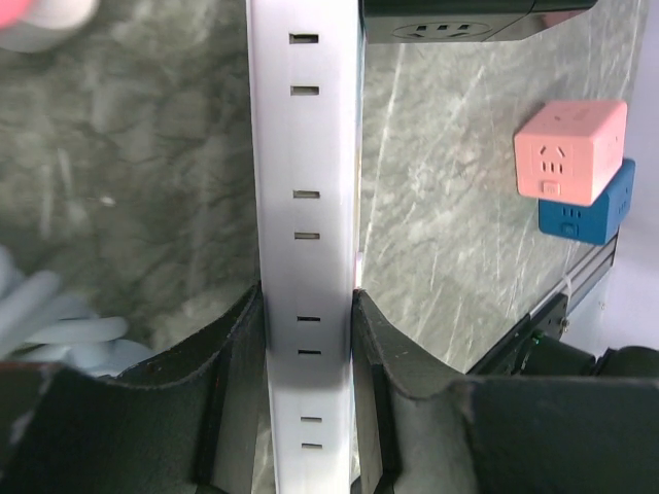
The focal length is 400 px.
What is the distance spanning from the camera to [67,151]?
132 mm

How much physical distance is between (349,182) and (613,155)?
0.291m

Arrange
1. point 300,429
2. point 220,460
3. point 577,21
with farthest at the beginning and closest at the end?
point 577,21 > point 300,429 > point 220,460

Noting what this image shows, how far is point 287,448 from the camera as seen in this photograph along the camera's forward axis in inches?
6.02

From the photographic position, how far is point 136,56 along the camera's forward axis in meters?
0.137

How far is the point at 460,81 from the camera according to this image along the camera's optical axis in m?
0.258

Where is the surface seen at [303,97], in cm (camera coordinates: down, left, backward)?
(-4.2, 0.7, -11.1)

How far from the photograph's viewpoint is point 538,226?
399 millimetres

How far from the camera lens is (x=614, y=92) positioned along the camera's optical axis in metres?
0.443

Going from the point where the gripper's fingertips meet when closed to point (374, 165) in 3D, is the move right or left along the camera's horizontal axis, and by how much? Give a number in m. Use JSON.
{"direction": "right", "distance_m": 0.032}

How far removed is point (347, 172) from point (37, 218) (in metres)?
0.103

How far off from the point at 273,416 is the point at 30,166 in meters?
0.118

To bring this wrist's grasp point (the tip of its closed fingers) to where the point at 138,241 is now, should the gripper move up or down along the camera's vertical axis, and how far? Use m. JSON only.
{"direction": "up", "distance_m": 0.021}

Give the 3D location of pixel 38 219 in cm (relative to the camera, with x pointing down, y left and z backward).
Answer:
(-1.0, 9.5, -13.1)

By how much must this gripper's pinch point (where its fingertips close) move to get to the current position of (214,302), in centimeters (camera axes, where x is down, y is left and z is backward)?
(0.6, 4.6, -3.4)

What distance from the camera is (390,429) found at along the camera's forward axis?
0.205 feet

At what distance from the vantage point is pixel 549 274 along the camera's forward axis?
45.7 centimetres

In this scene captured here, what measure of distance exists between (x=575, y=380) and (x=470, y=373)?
0.384 metres

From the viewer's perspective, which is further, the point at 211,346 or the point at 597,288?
the point at 597,288

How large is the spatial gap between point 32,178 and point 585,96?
456 millimetres

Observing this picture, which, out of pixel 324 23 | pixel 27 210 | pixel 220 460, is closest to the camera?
pixel 220 460

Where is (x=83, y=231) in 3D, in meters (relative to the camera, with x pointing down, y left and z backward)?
(-0.007, 0.086, -0.141)

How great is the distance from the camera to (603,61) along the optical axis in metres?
0.401

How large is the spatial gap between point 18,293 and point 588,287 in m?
0.658

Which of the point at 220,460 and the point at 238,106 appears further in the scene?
the point at 238,106

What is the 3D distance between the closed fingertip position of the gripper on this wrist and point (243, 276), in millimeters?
53
